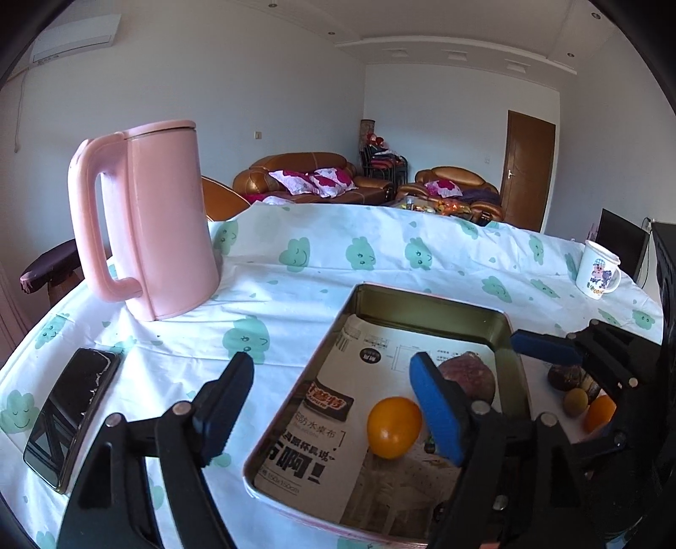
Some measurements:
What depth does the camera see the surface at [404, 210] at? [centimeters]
42.2 centimeters.

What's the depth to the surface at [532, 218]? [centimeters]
320.6 centimeters.

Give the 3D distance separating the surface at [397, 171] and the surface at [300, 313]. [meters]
4.191 meters.

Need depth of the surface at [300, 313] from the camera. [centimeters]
26.1 centimeters.

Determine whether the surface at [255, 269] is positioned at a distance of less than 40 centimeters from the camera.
Yes.

